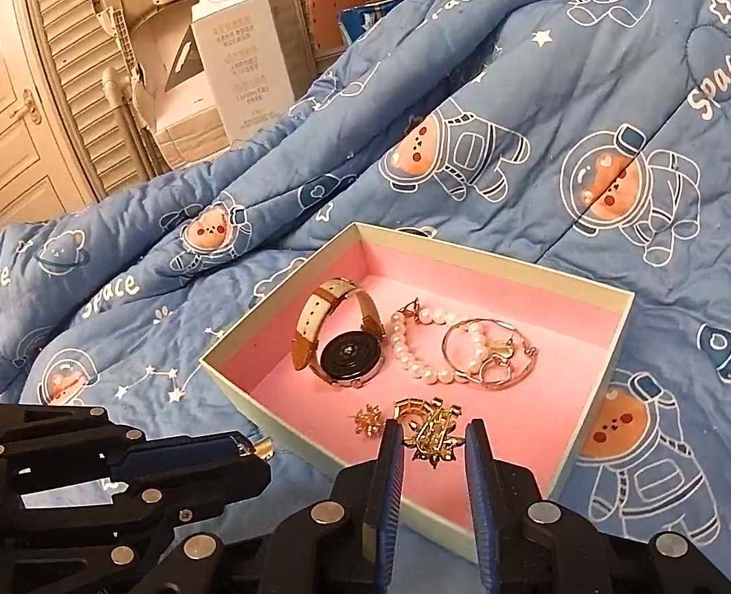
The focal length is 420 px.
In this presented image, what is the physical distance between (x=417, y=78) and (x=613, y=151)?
169 mm

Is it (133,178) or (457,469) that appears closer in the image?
(457,469)

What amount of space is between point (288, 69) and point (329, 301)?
461 millimetres

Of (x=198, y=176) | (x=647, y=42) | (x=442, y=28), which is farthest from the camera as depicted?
(x=198, y=176)

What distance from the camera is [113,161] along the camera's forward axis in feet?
4.037

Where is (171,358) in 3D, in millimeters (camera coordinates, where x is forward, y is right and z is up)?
(307, -155, -46)

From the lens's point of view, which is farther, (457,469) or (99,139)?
(99,139)

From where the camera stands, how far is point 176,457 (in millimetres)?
142

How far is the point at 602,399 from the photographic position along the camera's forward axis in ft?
0.626

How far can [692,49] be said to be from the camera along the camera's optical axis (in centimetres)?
18.1

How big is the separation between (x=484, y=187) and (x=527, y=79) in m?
0.088

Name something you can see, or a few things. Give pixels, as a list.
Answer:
- gold brooch (435, 429)

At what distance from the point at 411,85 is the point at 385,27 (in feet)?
0.428

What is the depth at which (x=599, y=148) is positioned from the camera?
0.240 metres

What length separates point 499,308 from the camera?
26.2 centimetres

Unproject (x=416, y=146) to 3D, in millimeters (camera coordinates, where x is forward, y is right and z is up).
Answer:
(301, 36, 113)

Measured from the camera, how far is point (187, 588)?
5.7 cm

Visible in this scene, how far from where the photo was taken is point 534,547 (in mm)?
66
